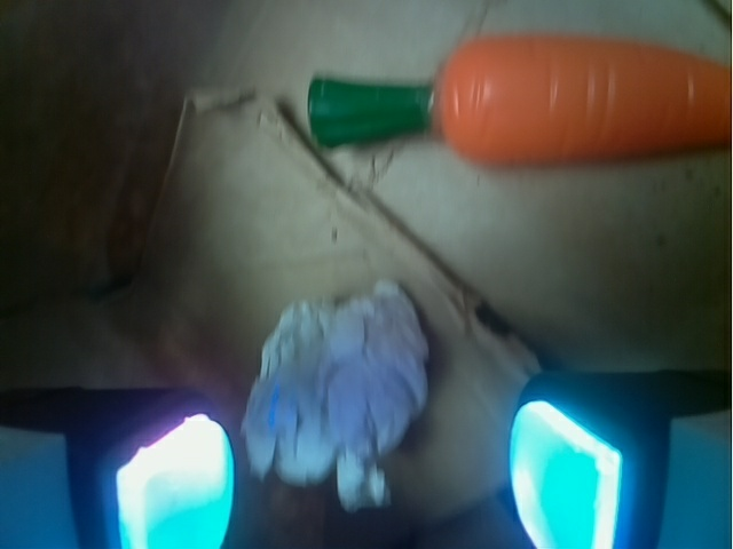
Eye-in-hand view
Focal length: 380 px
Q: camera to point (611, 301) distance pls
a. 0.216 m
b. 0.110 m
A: b
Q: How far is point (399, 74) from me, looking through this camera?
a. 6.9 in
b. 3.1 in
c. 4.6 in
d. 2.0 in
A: c
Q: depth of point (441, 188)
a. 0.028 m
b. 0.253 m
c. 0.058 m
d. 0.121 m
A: d
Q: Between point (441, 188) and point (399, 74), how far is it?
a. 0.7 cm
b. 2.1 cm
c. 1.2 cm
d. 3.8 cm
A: d
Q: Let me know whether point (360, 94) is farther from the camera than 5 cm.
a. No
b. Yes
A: b
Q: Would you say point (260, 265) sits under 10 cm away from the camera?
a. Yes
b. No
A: b
